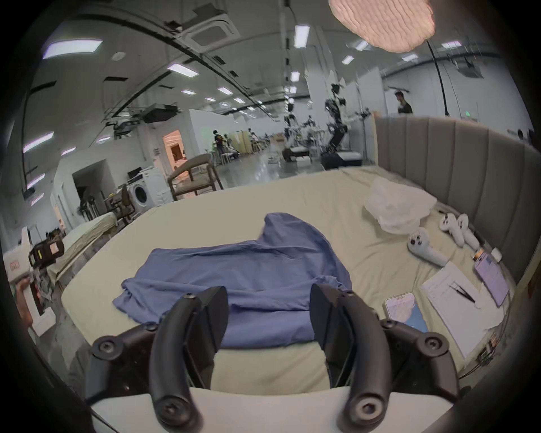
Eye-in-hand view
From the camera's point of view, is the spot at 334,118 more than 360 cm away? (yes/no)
No
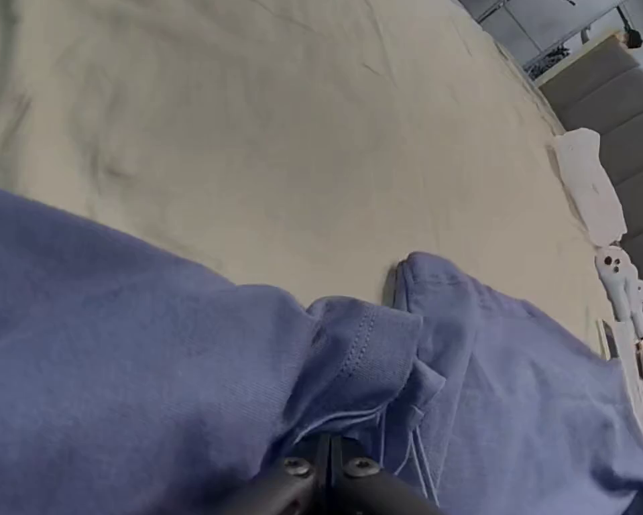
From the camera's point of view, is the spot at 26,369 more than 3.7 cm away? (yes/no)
Yes
